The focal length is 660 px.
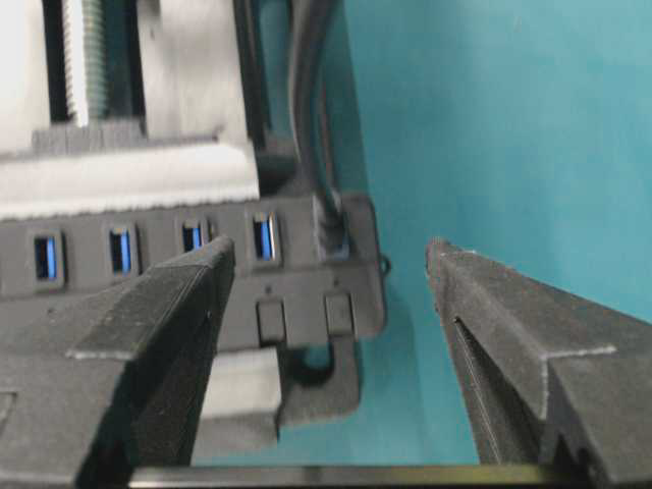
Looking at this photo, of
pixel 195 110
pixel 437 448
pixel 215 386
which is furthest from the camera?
pixel 437 448

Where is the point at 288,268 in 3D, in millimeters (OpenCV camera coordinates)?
(-10, 5, 199)

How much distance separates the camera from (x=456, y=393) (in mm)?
254

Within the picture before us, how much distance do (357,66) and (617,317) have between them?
193 mm

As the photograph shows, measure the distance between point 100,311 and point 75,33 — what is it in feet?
0.475

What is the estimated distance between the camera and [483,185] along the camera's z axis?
0.874 feet

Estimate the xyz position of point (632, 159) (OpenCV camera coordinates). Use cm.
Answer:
(12.9, -3.9, 27.4)

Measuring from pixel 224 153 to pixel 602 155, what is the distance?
0.534 ft

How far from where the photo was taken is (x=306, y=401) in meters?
0.238

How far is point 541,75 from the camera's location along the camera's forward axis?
0.274 metres

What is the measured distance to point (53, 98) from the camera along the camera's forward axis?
226mm

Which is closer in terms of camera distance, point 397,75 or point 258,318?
point 258,318

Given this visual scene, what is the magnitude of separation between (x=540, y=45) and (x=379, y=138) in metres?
0.080

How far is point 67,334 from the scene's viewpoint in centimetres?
9.2

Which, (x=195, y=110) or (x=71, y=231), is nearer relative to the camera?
(x=71, y=231)

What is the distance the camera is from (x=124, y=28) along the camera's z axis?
0.823 feet

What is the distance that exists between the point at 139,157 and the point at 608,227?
187mm

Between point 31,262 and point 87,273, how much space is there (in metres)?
0.016

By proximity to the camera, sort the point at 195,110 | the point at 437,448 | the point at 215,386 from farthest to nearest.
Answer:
the point at 437,448
the point at 195,110
the point at 215,386

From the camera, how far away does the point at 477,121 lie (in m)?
0.269

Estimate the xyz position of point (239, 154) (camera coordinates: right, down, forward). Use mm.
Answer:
(-25, -30, 202)

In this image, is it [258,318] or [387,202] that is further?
[387,202]

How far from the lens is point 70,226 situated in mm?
193
